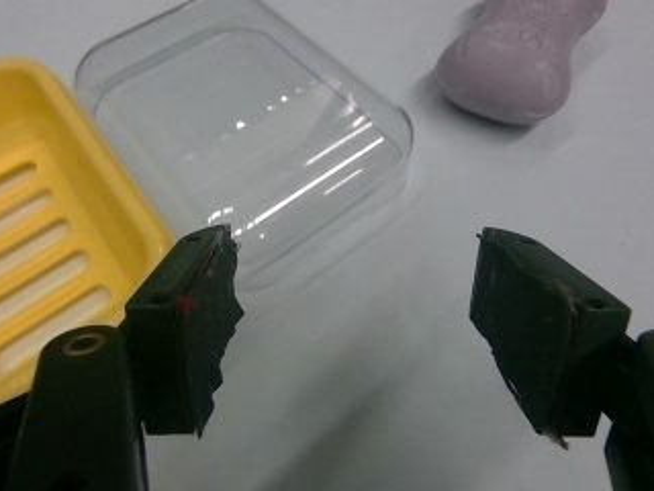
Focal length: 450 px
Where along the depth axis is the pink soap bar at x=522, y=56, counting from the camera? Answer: Approximately 0.166 m.
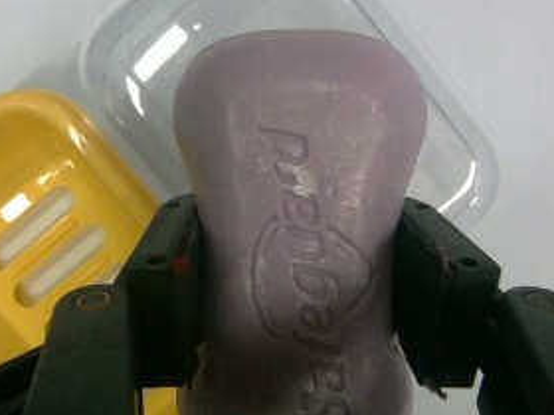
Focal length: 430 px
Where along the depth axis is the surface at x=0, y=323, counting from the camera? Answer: Approximately 0.150 m.
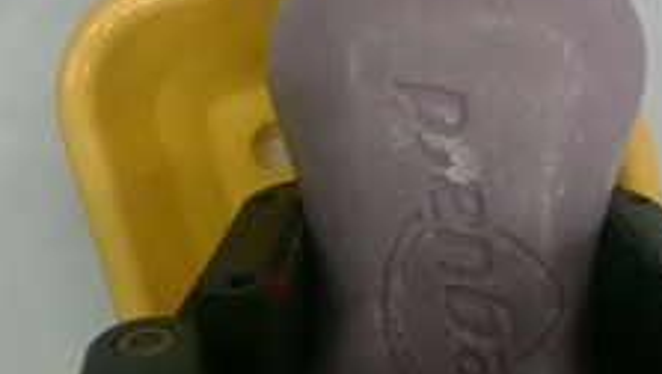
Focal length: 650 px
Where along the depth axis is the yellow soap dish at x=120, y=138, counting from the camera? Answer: Approximately 0.111 m.
